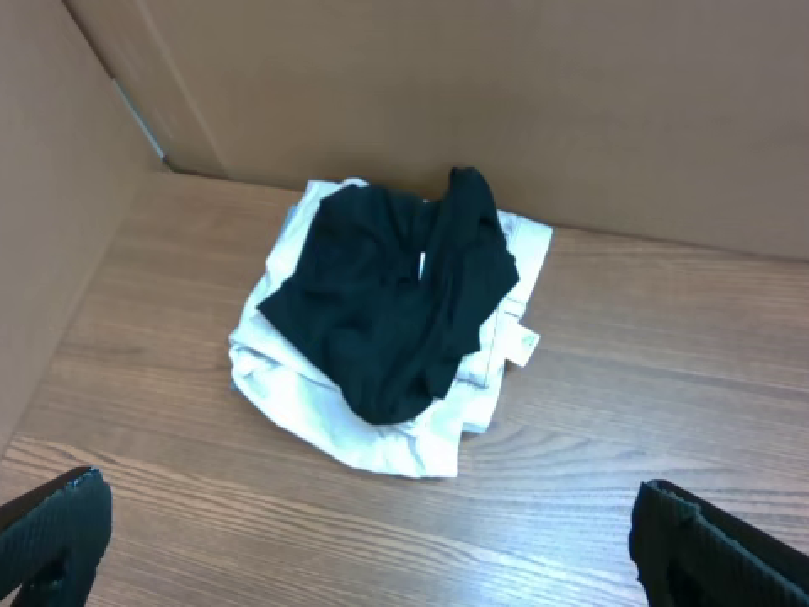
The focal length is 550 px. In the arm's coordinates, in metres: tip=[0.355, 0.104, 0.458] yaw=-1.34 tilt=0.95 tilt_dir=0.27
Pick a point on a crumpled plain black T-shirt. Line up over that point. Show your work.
Crumpled plain black T-shirt: pixel (390, 304)
Going straight down, the gripper lands at: (395, 578)
Error right in the picture ≈ -0.004 m
Error up in the picture ≈ 0.221 m
Picture right, in the arm's axes = (cos(yaw), sin(yaw)) = (cos(-1.34), sin(-1.34)) = (0.229, -0.973)
Picture up, in the arm's axes = (-sin(yaw), cos(yaw)) = (0.973, 0.229)
Move = error right * picture right + error up * picture up = -0.004 * (0.229, -0.973) + 0.221 * (0.973, 0.229) = (0.214, 0.055) m
New position = tip + move = (0.355, 0.104) + (0.214, 0.055) = (0.569, 0.159) m
Distance to move = sqrt(0.214^2 + 0.055^2) = 0.221 m
Lined up to begin with (within 0.02 m)? 0.221 >= 0.02, so no
